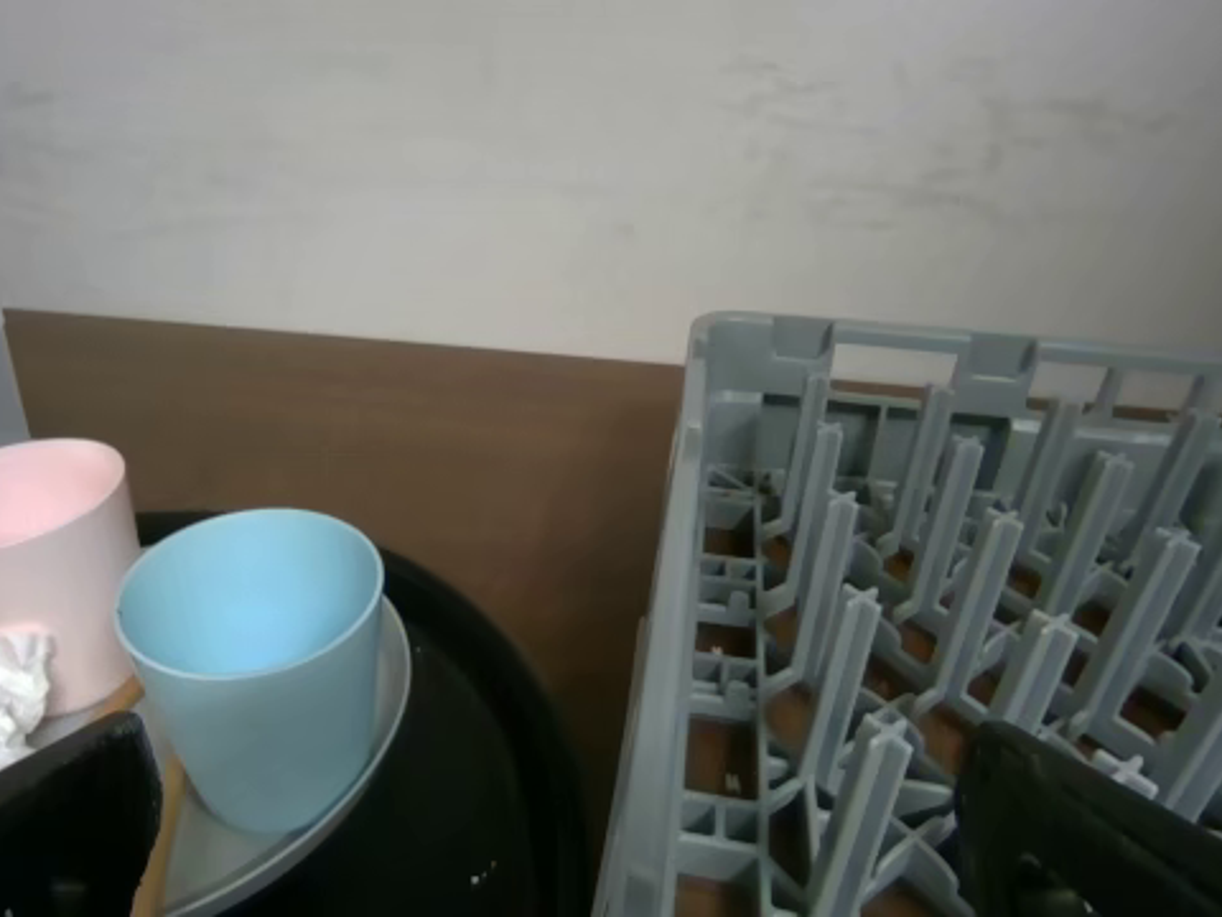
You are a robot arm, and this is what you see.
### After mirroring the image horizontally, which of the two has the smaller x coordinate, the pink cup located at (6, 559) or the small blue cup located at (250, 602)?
the small blue cup

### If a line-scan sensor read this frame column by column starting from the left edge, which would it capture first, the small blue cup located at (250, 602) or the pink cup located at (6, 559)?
the pink cup

